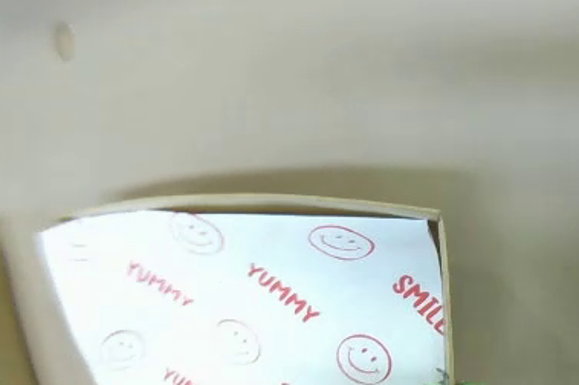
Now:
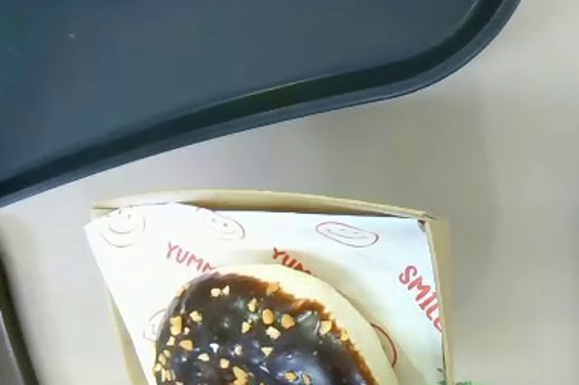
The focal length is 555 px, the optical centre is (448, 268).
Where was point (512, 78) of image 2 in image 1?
out of view
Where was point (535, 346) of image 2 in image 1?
out of view
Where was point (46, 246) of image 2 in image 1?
out of view
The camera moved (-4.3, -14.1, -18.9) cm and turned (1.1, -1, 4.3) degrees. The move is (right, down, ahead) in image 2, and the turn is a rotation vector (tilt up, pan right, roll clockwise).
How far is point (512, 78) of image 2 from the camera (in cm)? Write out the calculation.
In image 1: out of view, so can't triangulate
Depth by eye ~ 28.6 cm
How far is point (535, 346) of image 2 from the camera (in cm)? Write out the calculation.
In image 1: out of view, so can't triangulate
Depth by eye ~ 32.7 cm
